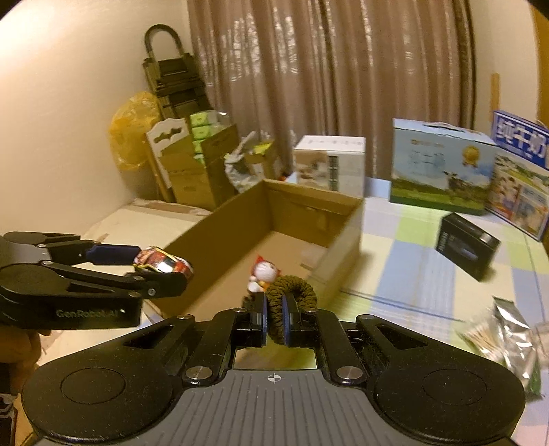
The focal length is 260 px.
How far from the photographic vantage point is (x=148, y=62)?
1.264 meters

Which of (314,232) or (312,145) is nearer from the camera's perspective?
(314,232)

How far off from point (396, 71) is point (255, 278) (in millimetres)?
1406

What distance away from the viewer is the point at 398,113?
124.9cm

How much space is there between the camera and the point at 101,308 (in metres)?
0.100

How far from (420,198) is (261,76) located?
1382 mm

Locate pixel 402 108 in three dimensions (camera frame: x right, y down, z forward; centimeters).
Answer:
(74.0, -74.4, 121.2)

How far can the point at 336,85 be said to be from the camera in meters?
1.252

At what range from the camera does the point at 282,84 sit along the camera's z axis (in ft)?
4.699

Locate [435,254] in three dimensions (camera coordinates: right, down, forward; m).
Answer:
(0.323, 0.036, 0.442)

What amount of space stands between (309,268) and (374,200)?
0.991ft

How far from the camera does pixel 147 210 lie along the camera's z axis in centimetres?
136.7

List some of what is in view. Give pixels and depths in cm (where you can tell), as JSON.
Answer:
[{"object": "small cat figurine", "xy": [263, 271], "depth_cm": 41.4}, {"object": "brown braided hair tie", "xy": [292, 286]}]

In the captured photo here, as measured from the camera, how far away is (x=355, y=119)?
139.0 centimetres

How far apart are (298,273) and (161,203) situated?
1.192m

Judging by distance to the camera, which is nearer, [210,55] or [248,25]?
[248,25]

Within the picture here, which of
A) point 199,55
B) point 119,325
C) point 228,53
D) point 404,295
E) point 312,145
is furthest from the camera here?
point 199,55

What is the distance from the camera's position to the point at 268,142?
1225 mm
